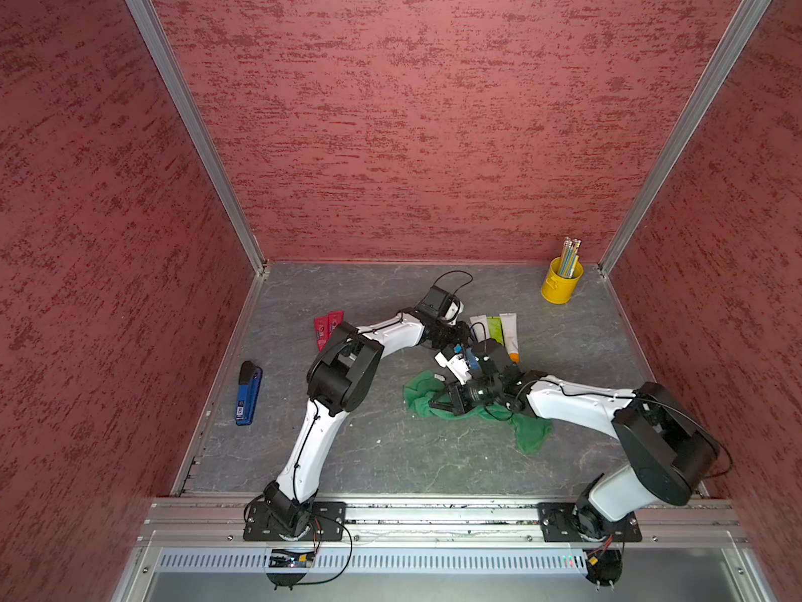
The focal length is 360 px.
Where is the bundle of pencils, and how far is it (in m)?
(572, 247), 1.054 m
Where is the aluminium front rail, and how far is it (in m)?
(689, 521), 0.771 m
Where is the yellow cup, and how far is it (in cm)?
(557, 289), 108.1 cm
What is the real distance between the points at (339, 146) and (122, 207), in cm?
49.3
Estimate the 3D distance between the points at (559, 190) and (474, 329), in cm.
46.7
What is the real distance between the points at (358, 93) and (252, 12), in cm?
24.5
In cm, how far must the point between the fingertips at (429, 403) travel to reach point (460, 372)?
11.1
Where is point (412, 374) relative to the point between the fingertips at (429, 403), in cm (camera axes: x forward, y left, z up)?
13.7, 4.1, 3.8
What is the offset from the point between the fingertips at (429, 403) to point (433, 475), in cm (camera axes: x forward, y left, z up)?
-2.5, -0.8, -15.5
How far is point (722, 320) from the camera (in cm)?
80.2
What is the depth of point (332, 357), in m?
0.611
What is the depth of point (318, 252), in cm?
123.2
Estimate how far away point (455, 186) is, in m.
1.032
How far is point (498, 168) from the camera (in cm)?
98.6
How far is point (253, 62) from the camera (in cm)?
79.9
